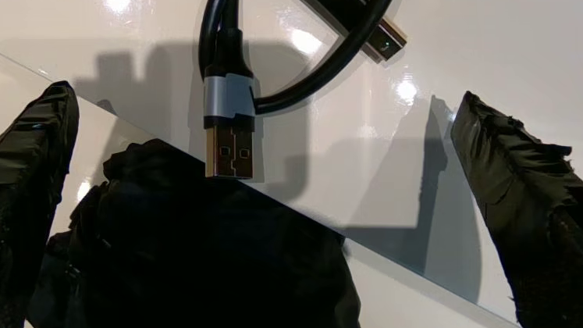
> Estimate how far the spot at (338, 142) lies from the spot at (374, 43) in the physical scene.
Straight line: 2.8 cm.
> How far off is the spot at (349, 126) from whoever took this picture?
Maybe 13.6 cm.
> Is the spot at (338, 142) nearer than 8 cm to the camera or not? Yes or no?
No
